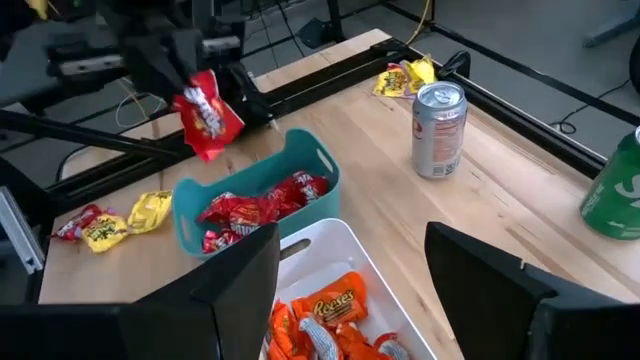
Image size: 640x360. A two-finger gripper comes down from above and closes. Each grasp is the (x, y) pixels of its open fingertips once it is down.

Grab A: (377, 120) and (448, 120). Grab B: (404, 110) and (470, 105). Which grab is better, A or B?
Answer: B

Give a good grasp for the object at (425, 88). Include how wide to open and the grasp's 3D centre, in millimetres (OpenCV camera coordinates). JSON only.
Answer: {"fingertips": [[404, 116], [474, 117]], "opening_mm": 84, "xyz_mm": [142, -81, 411]}

